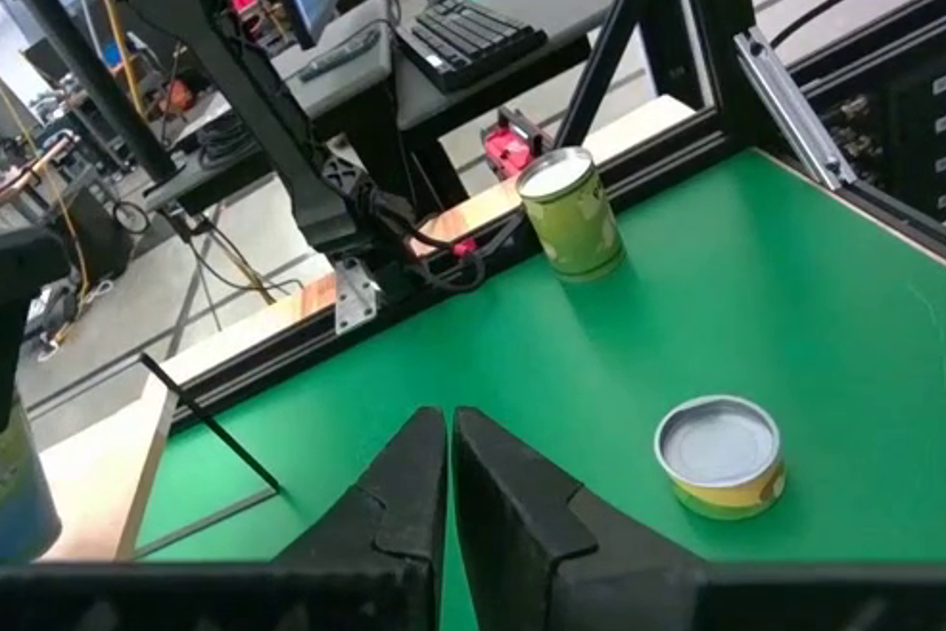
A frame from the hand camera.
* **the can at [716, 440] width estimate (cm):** 6.1
